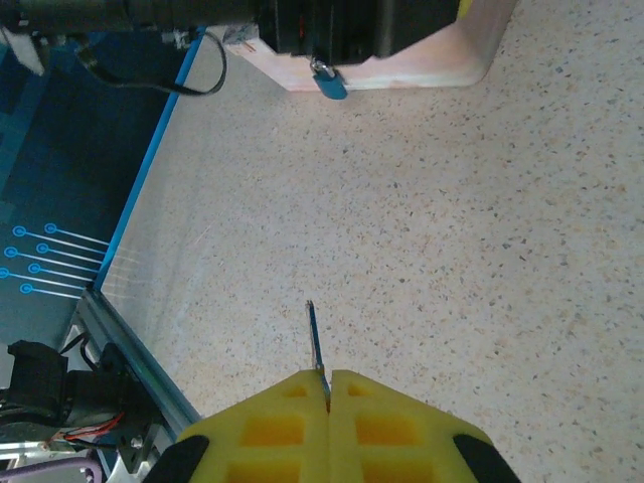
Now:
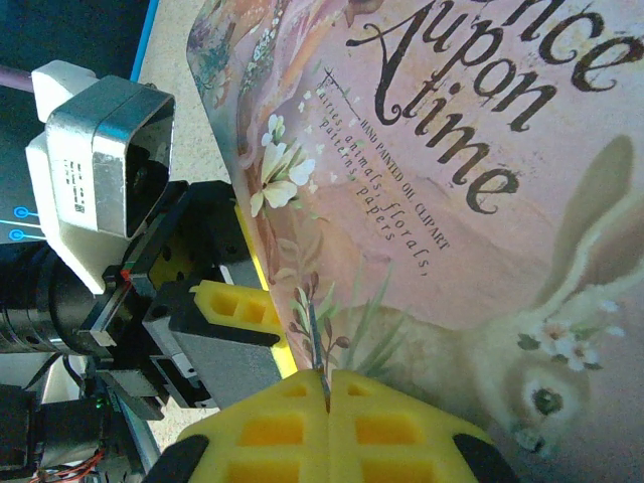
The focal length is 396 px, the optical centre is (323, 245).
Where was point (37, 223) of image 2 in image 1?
[64, 240]
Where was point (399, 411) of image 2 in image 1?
on the gripper
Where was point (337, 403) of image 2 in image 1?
on the gripper
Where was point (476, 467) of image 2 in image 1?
on the gripper
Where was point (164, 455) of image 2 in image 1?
on the gripper
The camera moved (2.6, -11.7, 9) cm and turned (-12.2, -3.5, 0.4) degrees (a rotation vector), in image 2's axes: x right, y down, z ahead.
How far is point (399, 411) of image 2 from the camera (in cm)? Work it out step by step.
Same point in image 1: it moves with the camera, so can't triangulate
Estimated depth ≈ 7.1 cm
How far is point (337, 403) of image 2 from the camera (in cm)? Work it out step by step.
Same point in image 1: it moves with the camera, so can't triangulate
Estimated depth ≈ 7.4 cm
